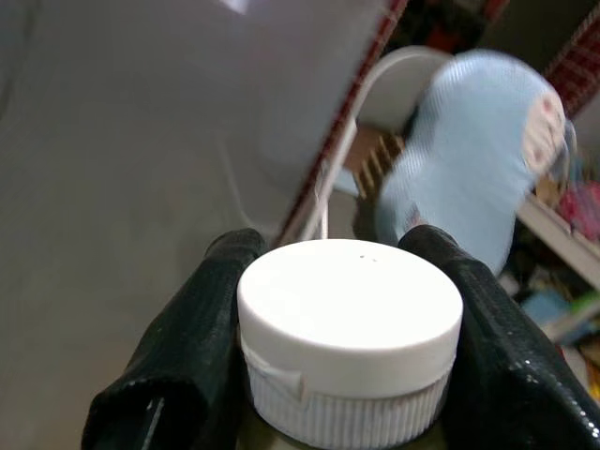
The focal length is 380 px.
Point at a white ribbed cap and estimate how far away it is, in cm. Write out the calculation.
Location: (350, 324)
Opposite edges: (241, 344), (457, 344)
Apparent span = 457 - 241 = 216 px
Actual span ≈ 3.4 cm
Depth = focal length × actual span / apparent span = 380 × 3.4 / 216 = 6.0 cm
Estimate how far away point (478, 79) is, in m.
0.657
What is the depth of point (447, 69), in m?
0.712
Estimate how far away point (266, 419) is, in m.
0.061
